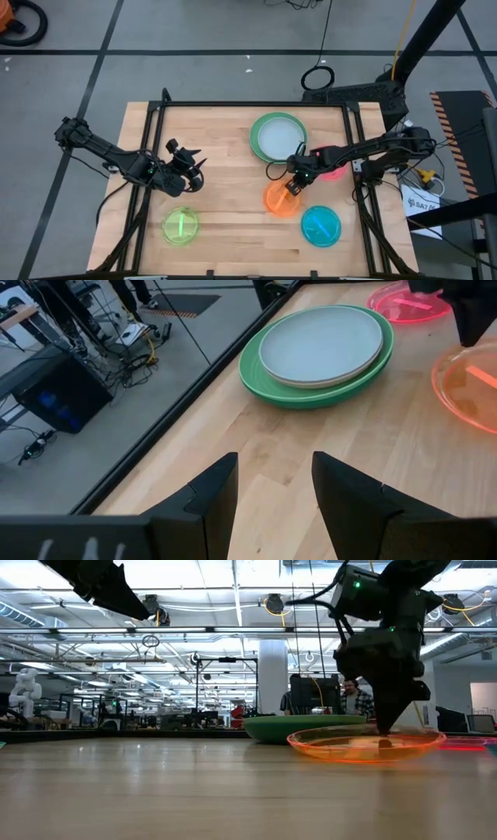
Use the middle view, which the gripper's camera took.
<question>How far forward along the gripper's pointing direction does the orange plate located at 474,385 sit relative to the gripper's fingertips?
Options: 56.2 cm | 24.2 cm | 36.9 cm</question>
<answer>24.2 cm</answer>
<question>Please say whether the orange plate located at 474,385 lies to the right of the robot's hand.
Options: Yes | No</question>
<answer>Yes</answer>
